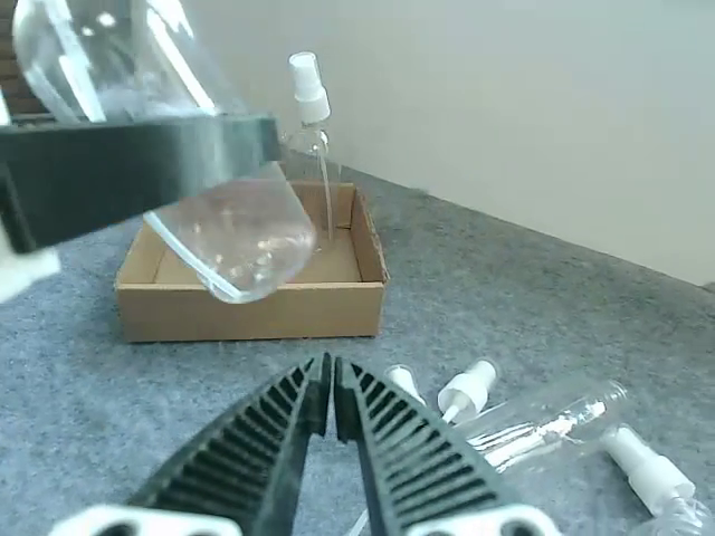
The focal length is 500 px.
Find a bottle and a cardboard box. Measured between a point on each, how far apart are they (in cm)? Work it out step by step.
Bottle: at (308, 164), depth ≈ 36.9 cm
Cardboard box: at (333, 298), depth ≈ 30.3 cm
Difference across the image ≈ 9.7 cm
Depth difference = 36.9 - 30.3 = 6.6 cm
Distance = √(difference across the image² + depth difference²) = √(9.7² + 6.6²) = 11.7 cm
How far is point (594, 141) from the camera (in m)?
0.42
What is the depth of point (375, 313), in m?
0.32
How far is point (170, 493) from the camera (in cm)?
7.9
